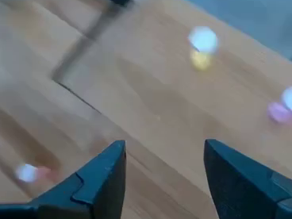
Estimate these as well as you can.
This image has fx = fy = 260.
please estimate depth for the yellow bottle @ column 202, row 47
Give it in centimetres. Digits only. 27.8
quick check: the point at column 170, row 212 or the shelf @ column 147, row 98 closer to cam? shelf @ column 147, row 98
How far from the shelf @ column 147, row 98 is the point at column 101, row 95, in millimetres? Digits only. 63
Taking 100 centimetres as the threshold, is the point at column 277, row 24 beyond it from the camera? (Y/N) Y
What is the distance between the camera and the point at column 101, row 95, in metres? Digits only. 0.347
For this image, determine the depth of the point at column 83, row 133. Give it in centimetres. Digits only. 49.5
